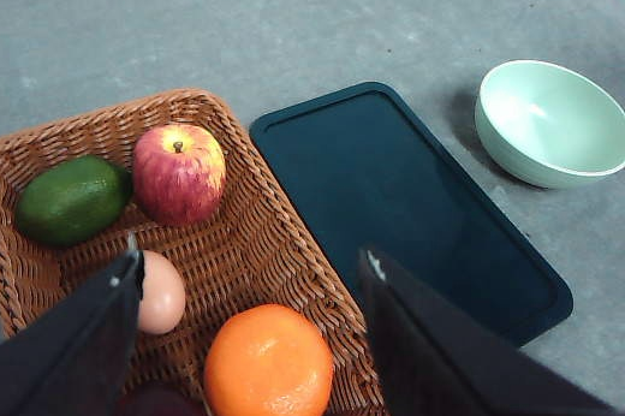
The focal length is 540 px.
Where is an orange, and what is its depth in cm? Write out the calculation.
Location: (267, 367)
Edge pixels: (204, 363), (333, 363)
Apparent span = 333 − 204 = 129 px
Physical span ≈ 7.7 cm
Depth = focal length × physical span ÷ apparent span = 540 × 7.7 ÷ 129 = 32.2 cm
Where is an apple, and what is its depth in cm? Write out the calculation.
Location: (178, 174)
Edge pixels: (179, 123), (179, 225)
Apparent span = 225 − 123 = 102 px
Physical span ≈ 7.8 cm
Depth = focal length × physical span ÷ apparent span = 540 × 7.8 ÷ 102 = 41.3 cm
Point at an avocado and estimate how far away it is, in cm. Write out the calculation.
Location: (73, 200)
Edge pixels: (54, 167), (95, 235)
Apparent span = √((95 − 54)² + (235 − 167)²) = 79 px
Physical span ≈ 5.7 cm
Depth = focal length × physical span ÷ apparent span = 540 × 5.7 ÷ 79 = 39.0 cm
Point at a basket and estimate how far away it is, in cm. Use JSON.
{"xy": [218, 117], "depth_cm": 45.0}
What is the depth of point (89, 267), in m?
0.41
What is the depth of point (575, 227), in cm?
49.0
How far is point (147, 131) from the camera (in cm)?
41.6
